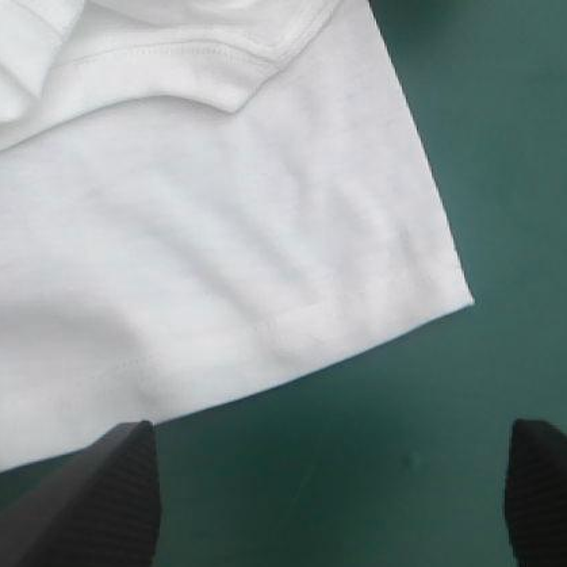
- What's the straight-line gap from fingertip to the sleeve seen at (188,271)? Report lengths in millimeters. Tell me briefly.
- The distance from the fingertips to the sleeve seen at (188,271) is 134 millimeters.
